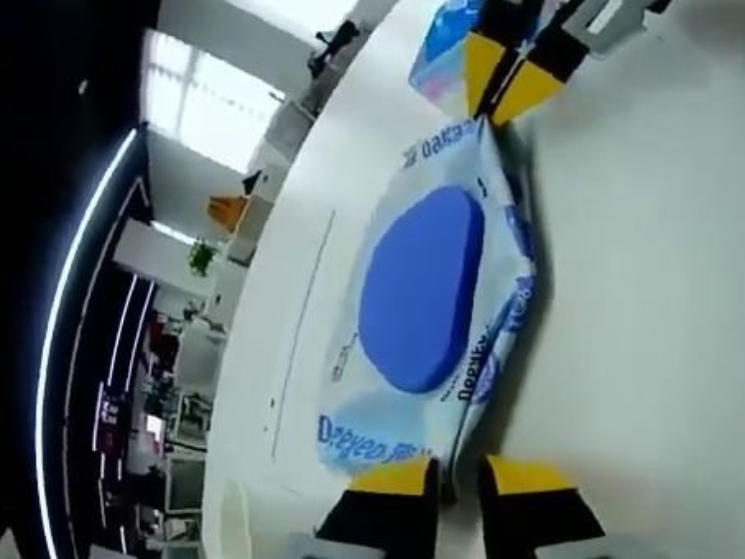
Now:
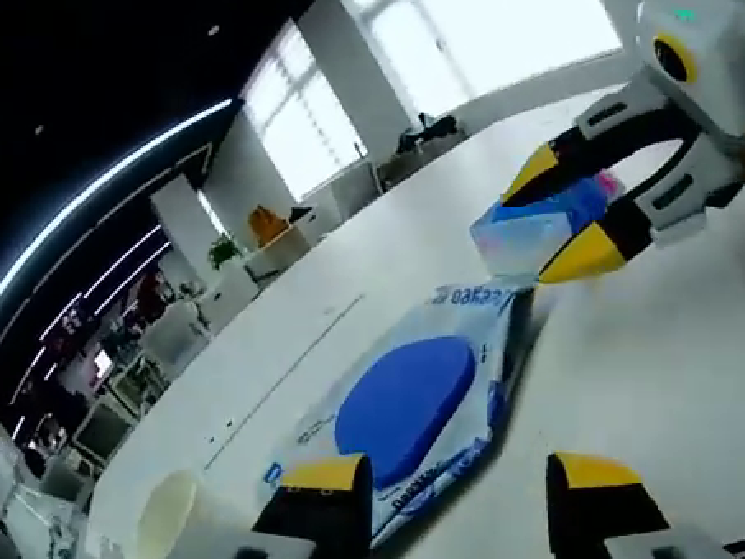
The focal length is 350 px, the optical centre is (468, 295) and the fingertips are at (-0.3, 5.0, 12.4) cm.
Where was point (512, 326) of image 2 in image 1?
[499, 144]
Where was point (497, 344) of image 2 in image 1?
[492, 168]
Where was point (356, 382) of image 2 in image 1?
[362, 286]
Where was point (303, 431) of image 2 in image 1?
[333, 366]
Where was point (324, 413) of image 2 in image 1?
[346, 337]
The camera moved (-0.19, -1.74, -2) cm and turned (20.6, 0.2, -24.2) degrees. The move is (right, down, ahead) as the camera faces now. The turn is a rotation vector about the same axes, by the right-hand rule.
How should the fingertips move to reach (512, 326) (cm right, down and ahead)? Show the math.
In image 1: (499, 144)
Lens distortion: too large to triangulate
Depth by eye ≈ 25.0 cm
Right of the camera = (x - centre x) · depth / focal length = (512 - 468) · 25.0 / 350 = 3.1 cm
Down from the camera = (y - centre y) · depth / focal length = (326 - 295) · 25.0 / 350 = 2.2 cm
From the fingertips = (right, down, depth) - fingertips = (3.1, 2.2, 25.0) - (-0.3, 5.0, 12.4) = (3.4, -2.8, 12.6) cm
Would closing now pinch that exact spot? no
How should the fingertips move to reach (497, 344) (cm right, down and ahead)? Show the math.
In image 1: (492, 168)
Lens distortion: too large to triangulate
Depth by eye ≈ 21.4 cm
Right of the camera = (x - centre x) · depth / focal length = (497 - 468) · 21.4 / 350 = 1.8 cm
Down from the camera = (y - centre y) · depth / focal length = (344 - 295) · 21.4 / 350 = 3.0 cm
From the fingertips = (right, down, depth) - fingertips = (1.8, 3.0, 21.4) - (-0.3, 5.0, 12.4) = (2.1, -2.0, 9.0) cm
Would closing now pinch that exact spot? no
